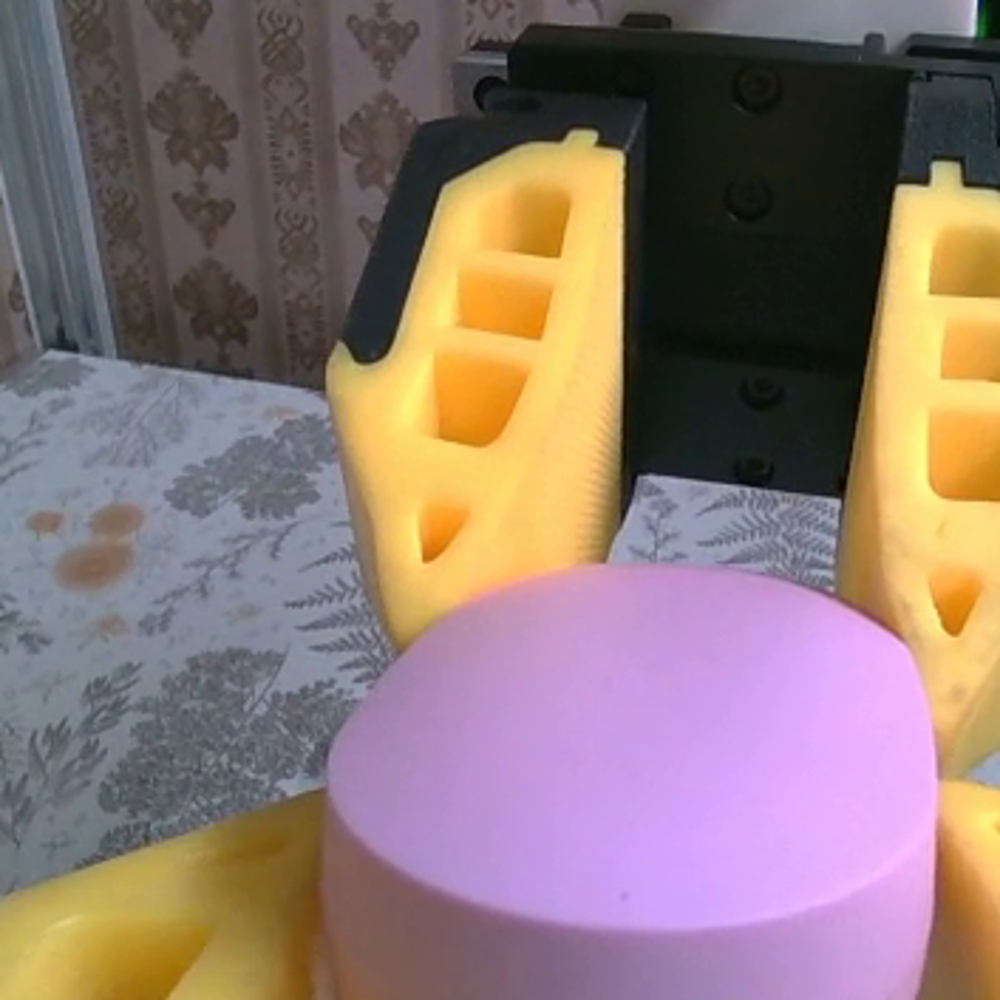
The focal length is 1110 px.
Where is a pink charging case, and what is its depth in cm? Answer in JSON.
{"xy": [630, 879], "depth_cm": 5.9}
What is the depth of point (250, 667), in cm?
53.1
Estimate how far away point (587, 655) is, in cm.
8.1
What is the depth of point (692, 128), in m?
0.143
